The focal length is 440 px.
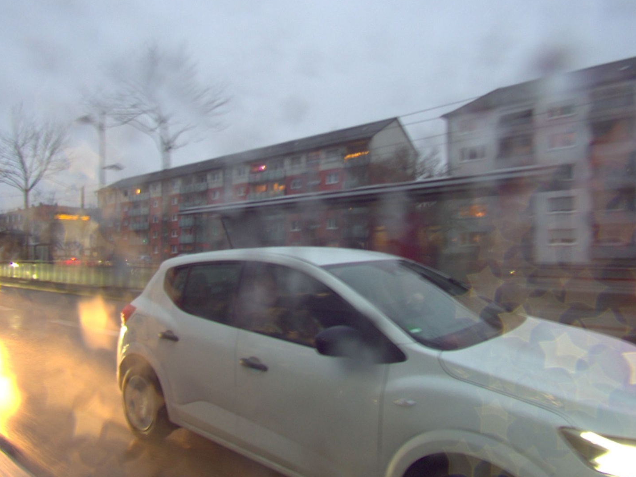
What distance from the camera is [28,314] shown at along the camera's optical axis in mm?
10687

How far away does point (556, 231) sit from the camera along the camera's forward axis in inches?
1540

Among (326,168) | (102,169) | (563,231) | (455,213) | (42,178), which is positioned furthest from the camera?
(326,168)

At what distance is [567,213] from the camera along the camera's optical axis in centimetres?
3862

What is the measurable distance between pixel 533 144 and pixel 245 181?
118ft

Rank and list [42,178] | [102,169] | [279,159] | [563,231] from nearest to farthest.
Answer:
1. [102,169]
2. [42,178]
3. [563,231]
4. [279,159]

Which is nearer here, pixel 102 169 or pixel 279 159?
pixel 102 169

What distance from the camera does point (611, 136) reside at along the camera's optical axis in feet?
125

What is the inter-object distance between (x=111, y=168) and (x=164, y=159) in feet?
11.1

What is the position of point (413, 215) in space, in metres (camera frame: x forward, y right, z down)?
(8.82, 1.83, -0.43)

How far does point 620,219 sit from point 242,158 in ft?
156

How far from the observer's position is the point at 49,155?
2306 cm

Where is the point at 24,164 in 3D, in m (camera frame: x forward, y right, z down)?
(22.43, -15.55, -3.82)

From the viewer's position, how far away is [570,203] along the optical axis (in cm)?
3867

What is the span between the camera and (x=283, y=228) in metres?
10.4

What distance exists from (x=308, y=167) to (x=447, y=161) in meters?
17.9

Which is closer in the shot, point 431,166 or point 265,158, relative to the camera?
point 431,166

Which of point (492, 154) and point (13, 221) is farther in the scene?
point (13, 221)

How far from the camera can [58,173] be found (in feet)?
78.9

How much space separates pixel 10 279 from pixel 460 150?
3853 cm

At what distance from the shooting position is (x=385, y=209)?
8902mm

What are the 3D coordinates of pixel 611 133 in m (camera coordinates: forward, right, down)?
(38.30, 23.75, -8.28)

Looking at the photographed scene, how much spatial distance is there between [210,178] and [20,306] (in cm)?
5599
